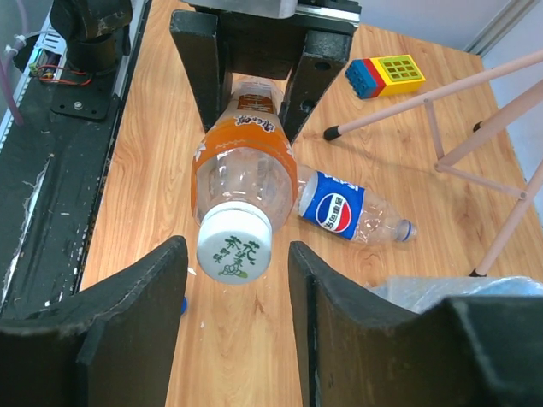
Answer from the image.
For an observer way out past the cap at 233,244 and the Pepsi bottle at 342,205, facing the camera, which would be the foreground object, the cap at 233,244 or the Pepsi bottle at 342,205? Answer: the Pepsi bottle
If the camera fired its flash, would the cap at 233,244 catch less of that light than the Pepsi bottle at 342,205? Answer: no
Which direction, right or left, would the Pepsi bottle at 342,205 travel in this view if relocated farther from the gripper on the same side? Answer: right
